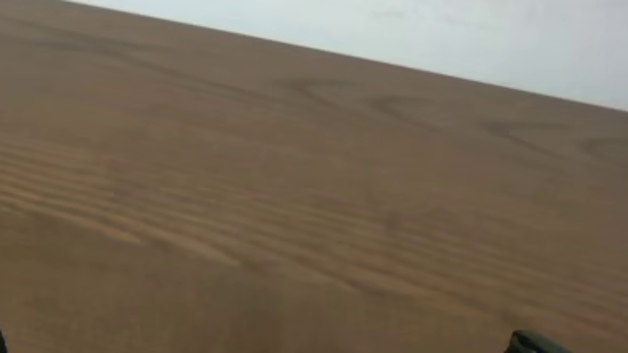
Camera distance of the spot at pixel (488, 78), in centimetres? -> 64.4 centimetres or so.
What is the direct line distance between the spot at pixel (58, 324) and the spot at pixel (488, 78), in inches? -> I get 21.2 inches.
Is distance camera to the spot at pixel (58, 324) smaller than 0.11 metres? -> no
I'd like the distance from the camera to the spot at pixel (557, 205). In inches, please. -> That's 17.9 inches.
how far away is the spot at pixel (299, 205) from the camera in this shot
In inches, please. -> Roughly 15.3 inches from the viewpoint.
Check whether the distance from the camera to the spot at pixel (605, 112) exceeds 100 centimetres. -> no
